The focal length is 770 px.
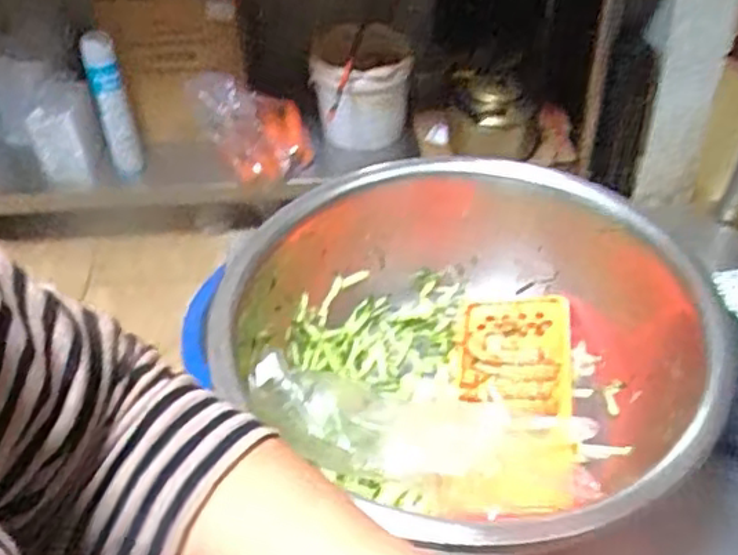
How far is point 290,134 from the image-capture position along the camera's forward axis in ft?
5.939

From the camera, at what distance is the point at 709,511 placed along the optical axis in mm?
552

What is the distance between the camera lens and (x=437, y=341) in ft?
2.106

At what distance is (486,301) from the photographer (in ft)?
2.181

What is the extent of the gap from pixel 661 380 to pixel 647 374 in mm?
12

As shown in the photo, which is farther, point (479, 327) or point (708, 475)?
point (479, 327)

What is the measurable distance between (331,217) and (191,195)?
1.376m

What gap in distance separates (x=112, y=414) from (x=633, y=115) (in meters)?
1.728

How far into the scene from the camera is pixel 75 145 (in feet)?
5.941

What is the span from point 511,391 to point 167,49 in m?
1.486

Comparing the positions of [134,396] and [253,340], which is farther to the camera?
[253,340]

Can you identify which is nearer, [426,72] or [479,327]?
[479,327]

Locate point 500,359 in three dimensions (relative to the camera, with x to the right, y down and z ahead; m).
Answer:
(0.104, 0.065, 0.613)

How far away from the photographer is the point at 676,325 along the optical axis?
1.817ft

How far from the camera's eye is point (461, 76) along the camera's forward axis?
71.89 inches

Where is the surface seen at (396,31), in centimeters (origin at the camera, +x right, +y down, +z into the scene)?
(6.7, -60.2, 186.8)

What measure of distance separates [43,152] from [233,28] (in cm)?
53.8

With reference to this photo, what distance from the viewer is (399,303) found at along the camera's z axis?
25.97 inches

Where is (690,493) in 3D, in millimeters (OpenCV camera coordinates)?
(232, 155, 556)

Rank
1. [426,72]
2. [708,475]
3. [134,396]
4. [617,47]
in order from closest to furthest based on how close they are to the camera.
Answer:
[134,396] < [708,475] < [617,47] < [426,72]

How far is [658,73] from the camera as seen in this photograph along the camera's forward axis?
1.701 metres

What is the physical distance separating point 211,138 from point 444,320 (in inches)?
50.34

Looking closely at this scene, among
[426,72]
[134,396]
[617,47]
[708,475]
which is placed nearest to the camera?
[134,396]
